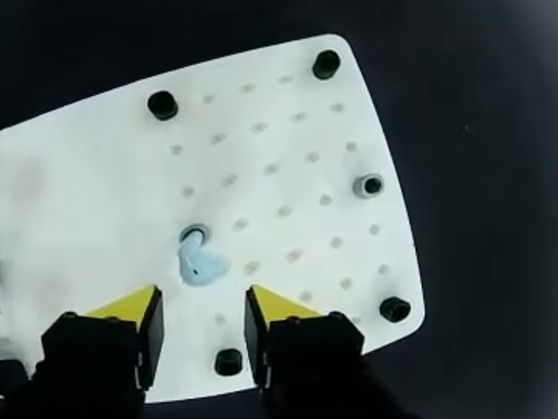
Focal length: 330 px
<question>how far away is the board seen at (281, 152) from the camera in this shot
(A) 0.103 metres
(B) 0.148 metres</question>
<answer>B</answer>
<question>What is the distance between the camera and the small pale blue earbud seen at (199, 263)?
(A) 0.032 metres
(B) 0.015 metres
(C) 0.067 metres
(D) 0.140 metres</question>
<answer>D</answer>
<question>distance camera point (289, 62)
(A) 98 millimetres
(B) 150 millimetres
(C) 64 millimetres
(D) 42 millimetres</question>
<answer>B</answer>
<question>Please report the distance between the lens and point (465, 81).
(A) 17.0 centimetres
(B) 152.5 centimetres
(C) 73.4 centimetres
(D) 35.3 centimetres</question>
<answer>A</answer>
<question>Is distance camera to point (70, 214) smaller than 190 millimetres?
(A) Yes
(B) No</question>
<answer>A</answer>
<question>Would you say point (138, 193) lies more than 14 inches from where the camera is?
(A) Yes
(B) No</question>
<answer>B</answer>
